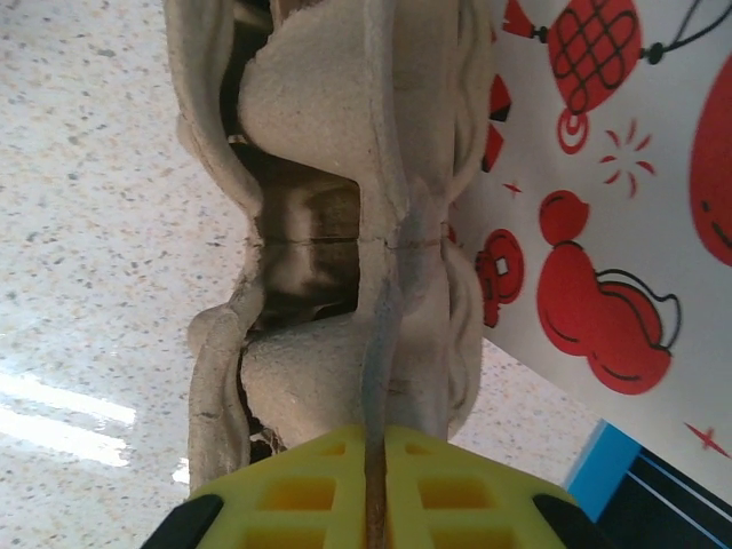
the spot at (539, 389) to the top pulp tray at (320, 206) depth separation (centimetres): 20
the spot at (495, 418) or the spot at (618, 504) farther away: spot at (618, 504)
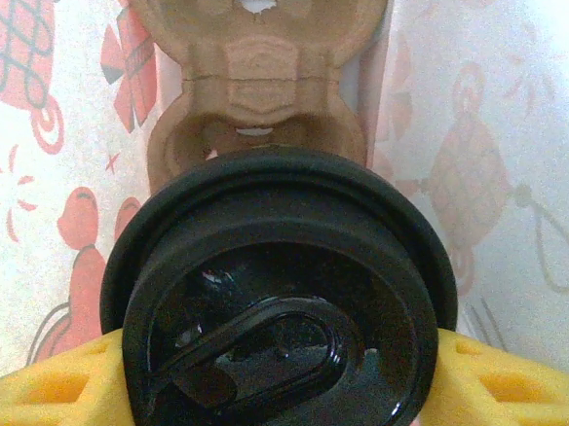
the spot at (79, 144) or the spot at (278, 344) farther away: spot at (79, 144)
